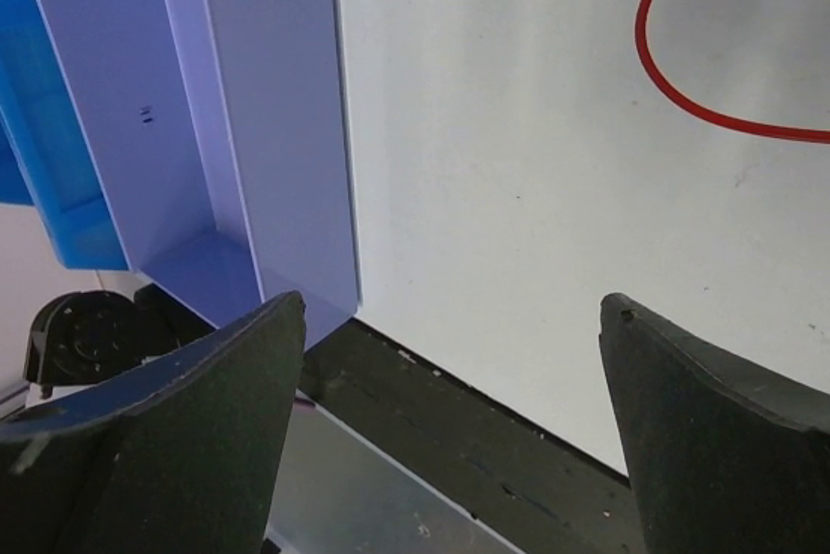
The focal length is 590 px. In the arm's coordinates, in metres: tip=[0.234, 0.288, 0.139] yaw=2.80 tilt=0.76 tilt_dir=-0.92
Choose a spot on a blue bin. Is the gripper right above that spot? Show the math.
Blue bin: pixel (9, 45)
Where the gripper would land: (645, 164)
Gap right in the picture: about -0.331 m
Gap up in the picture: about 0.027 m
Picture right, in the arm's axes = (cos(yaw), sin(yaw)) = (cos(2.80), sin(2.80)) = (-0.942, 0.335)
Picture up, in the arm's axes = (-sin(yaw), cos(yaw)) = (-0.335, -0.942)
Move = gap right * picture right + gap up * picture up = -0.331 * (-0.942, 0.335) + 0.027 * (-0.335, -0.942) = (0.303, -0.136) m
Goal = tip + move = (0.234, 0.288) + (0.303, -0.136) = (0.537, 0.152) m
Length of the move = sqrt(0.303^2 + (-0.136)^2) = 0.332 m
Lined up (within 0.02 m)? 0.332 >= 0.02, so no
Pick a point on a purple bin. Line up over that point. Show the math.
Purple bin: pixel (197, 47)
Where the gripper would land: (645, 164)
Gap right in the picture: about -0.301 m
Gap up in the picture: about 0.014 m
Picture right, in the arm's axes = (cos(yaw), sin(yaw)) = (cos(2.80), sin(2.80)) = (-0.942, 0.335)
Picture up, in the arm's axes = (-sin(yaw), cos(yaw)) = (-0.335, -0.942)
Move = gap right * picture right + gap up * picture up = -0.301 * (-0.942, 0.335) + 0.014 * (-0.335, -0.942) = (0.279, -0.114) m
Goal = tip + move = (0.234, 0.288) + (0.279, -0.114) = (0.513, 0.174) m
Length of the move = sqrt(0.279^2 + (-0.114)^2) = 0.301 m
Already lined up (within 0.02 m)? 0.301 >= 0.02, so no
